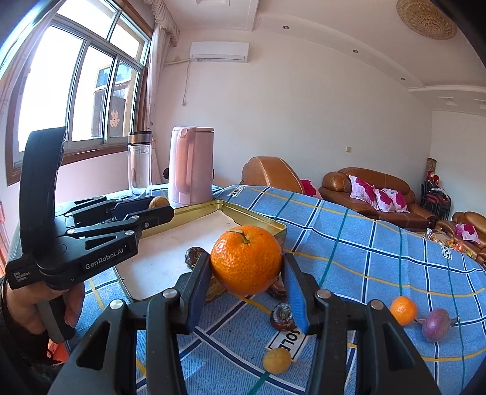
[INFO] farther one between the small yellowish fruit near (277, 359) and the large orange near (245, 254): the small yellowish fruit
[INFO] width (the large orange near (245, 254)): 42mm
